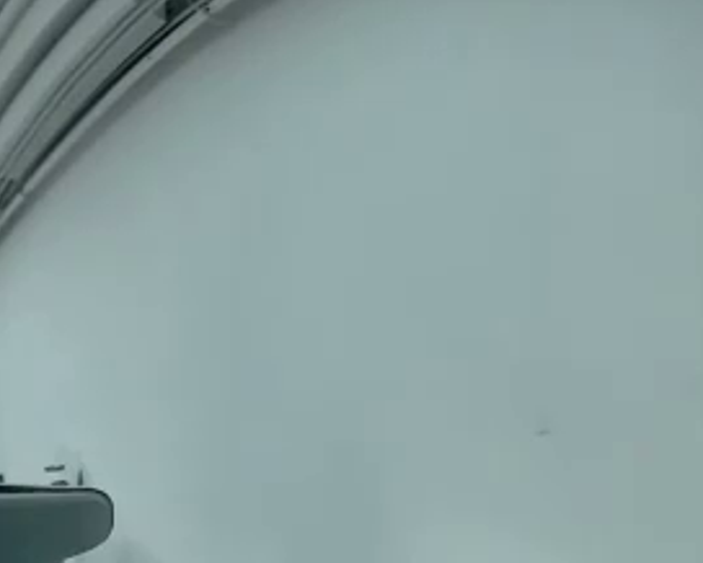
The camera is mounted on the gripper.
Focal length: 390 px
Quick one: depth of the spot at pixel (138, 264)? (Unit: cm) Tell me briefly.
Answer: 129 cm.
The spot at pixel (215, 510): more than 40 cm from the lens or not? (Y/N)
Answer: Y
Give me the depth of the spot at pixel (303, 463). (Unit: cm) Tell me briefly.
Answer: Roughly 86 cm.
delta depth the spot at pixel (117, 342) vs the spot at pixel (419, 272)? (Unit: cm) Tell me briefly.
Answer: Just about 42 cm.
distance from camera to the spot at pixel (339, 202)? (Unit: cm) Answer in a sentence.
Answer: It's 98 cm away.
